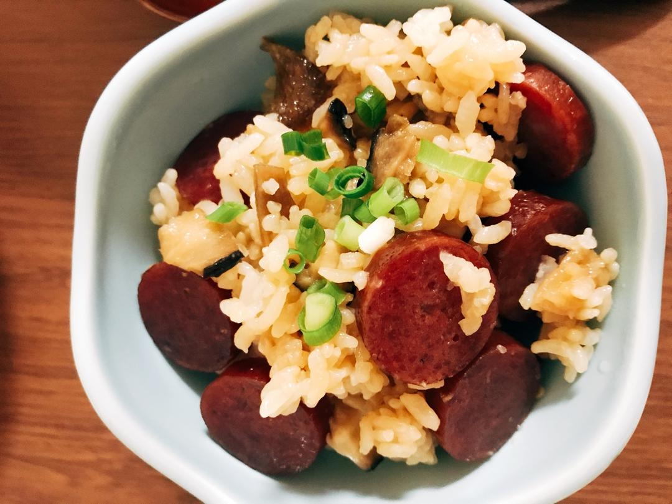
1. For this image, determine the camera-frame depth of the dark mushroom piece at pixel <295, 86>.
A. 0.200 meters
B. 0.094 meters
A
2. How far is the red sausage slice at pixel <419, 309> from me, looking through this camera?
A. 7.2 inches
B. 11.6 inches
A
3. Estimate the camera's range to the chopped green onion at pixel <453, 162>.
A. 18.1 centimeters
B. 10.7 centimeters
A
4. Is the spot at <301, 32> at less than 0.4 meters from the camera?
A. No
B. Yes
B
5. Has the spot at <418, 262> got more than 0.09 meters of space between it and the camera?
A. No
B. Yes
B
